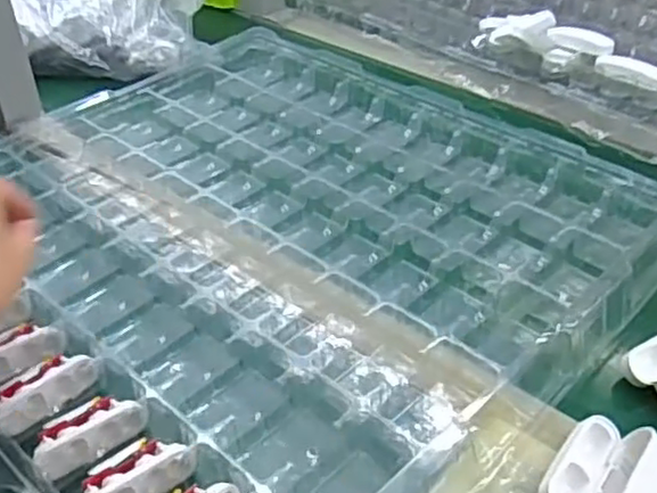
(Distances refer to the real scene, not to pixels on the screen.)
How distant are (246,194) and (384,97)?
0.562ft

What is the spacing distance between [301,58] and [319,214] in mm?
239

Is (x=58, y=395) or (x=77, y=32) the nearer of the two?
(x=58, y=395)

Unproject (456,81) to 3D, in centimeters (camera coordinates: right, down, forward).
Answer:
(12.8, -16.6, 74.7)

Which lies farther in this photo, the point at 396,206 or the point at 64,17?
the point at 64,17

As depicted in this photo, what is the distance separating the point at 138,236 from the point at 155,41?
0.32 m

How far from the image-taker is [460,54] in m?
0.73

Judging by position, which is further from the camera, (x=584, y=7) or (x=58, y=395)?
(x=584, y=7)

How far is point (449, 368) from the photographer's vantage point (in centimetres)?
44.3

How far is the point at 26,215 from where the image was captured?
42.7 cm

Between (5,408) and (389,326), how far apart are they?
0.758ft

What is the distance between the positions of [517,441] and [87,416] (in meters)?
0.24

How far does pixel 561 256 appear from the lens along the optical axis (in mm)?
510

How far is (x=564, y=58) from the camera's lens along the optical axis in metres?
0.69

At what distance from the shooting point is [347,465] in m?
0.38

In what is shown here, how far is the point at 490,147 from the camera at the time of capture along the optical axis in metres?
0.61

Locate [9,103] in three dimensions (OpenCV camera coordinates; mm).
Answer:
(-293, -132, 671)

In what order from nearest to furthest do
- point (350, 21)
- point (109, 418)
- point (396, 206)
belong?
point (109, 418)
point (396, 206)
point (350, 21)

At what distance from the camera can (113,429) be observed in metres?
0.39

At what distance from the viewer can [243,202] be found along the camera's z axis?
0.58 metres

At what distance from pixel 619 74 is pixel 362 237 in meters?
0.29

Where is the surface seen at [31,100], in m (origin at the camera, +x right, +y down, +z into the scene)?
(-0.280, -0.137, 0.687)

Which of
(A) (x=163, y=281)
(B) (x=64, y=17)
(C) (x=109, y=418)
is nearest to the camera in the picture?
(C) (x=109, y=418)
